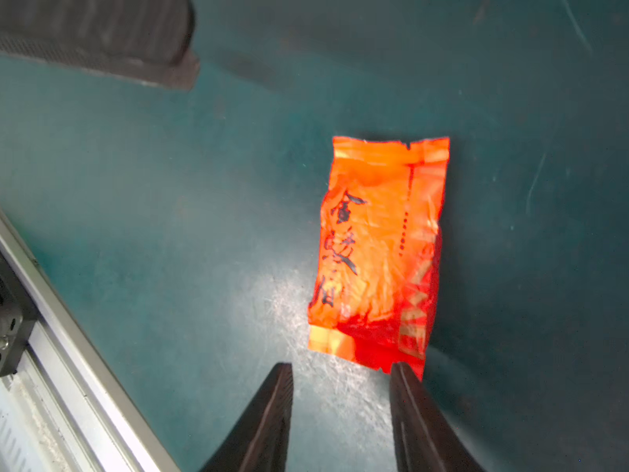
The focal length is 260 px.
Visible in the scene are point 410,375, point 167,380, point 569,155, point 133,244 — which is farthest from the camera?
point 133,244

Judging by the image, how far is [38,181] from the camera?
0.29 metres

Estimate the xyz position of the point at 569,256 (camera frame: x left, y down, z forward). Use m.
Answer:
(-0.108, 0.008, 0.104)

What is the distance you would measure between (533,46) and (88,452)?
378mm

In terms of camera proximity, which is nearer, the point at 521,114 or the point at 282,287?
the point at 521,114

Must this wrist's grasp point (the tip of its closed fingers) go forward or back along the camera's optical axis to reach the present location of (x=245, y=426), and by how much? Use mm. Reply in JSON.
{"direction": "back", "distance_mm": 25}

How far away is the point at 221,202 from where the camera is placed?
186 millimetres

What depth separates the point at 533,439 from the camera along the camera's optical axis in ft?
0.34

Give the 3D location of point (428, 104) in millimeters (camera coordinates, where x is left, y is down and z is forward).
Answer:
(-60, -64, 133)

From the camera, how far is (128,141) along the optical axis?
23.6 cm

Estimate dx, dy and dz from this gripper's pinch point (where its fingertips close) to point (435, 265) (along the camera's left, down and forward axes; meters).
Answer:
(-0.042, -0.038, 0.008)

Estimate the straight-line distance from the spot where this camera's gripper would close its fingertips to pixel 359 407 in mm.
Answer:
53

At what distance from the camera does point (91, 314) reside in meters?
0.23

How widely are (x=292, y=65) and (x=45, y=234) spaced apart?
11.35 inches

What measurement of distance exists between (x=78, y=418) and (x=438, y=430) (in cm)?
28.9

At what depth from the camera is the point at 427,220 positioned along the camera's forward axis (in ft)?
0.34

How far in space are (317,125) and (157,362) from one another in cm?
18.9

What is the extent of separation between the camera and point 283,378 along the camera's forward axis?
0.09m

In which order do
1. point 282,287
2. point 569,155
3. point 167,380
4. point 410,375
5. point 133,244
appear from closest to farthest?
point 410,375 → point 569,155 → point 282,287 → point 167,380 → point 133,244

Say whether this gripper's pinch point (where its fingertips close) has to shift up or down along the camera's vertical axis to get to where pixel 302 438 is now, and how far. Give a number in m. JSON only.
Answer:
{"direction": "down", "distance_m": 0.054}

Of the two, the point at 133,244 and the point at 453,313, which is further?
the point at 133,244

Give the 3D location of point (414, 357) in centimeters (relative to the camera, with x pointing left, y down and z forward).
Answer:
(-4.0, 4.4, 10.2)

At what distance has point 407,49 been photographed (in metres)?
0.14

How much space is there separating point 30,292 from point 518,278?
40.1 centimetres

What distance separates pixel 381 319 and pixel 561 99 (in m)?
0.12

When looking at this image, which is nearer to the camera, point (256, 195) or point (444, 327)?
point (444, 327)

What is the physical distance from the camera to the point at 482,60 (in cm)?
12.4
